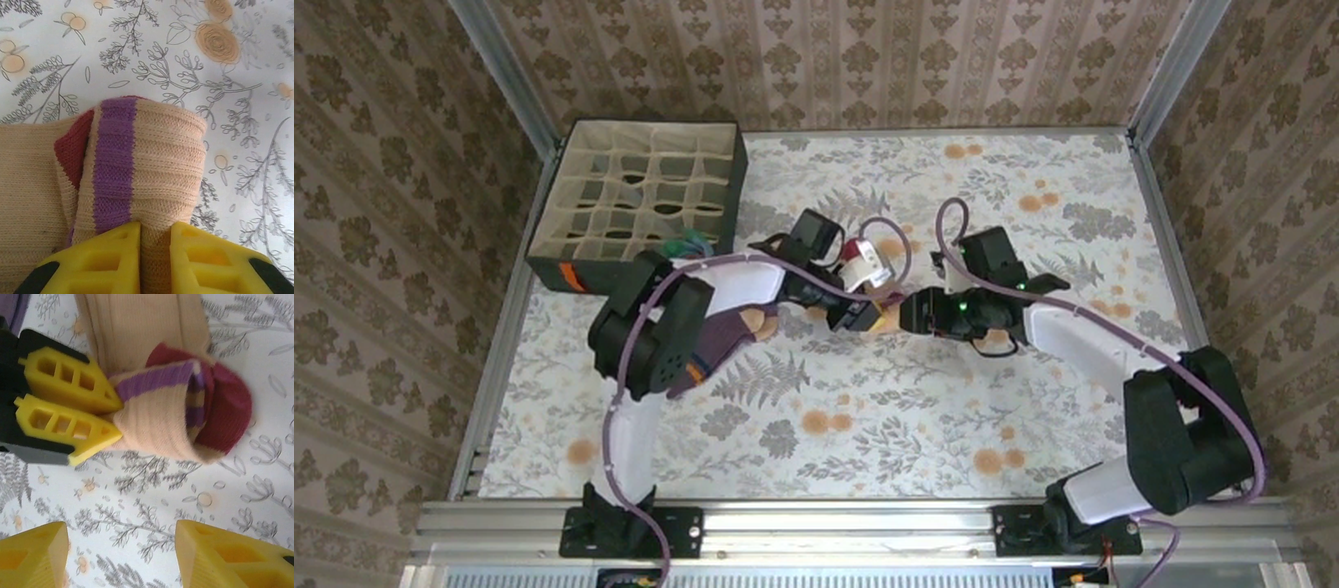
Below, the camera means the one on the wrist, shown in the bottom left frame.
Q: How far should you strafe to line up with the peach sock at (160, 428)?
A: About 2.0 centimetres to the right, I think.
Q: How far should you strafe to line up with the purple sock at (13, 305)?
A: About 10.3 centimetres to the left, I think.
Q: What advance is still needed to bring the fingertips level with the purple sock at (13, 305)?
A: Approximately 19.9 centimetres.
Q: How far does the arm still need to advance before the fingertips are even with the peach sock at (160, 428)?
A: Looks like 4.3 centimetres.
